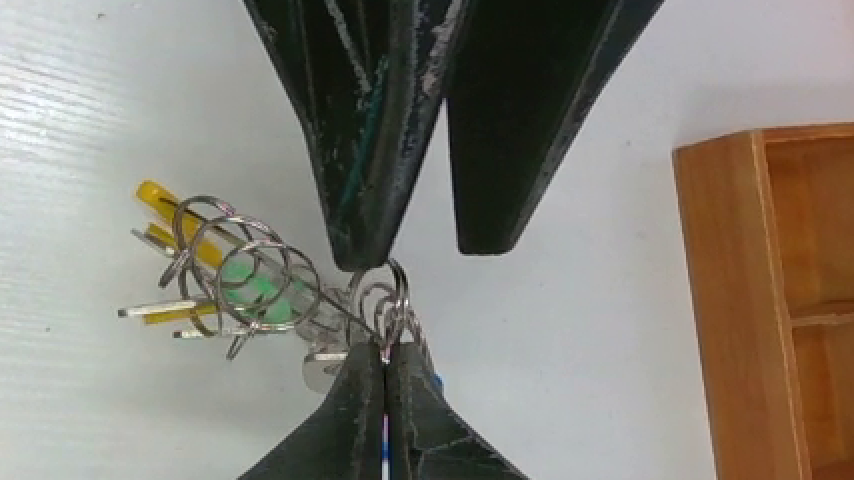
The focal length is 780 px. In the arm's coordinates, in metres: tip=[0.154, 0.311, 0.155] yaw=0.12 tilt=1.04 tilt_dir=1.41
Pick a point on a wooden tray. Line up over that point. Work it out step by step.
Wooden tray: at (853, 391)
Where the gripper would land: (219, 346)
Gap right in the picture ≈ 0.322 m
Gap up in the picture ≈ -0.025 m
Picture right, in the arm's axes = (cos(yaw), sin(yaw)) = (cos(0.12), sin(0.12)) = (0.993, 0.120)
Picture up, in the arm's axes = (-sin(yaw), cos(yaw)) = (-0.120, 0.993)
Move = gap right × picture right + gap up × picture up = 0.322 × (0.993, 0.120) + (-0.025) × (-0.120, 0.993) = (0.323, 0.014) m
Target = tip + move = (0.154, 0.311) + (0.323, 0.014) = (0.477, 0.325) m
Distance to move = √(0.323² + 0.014²) = 0.323 m
Lined up before the move (within 0.02 m)? 0.323 ≥ 0.02, so no
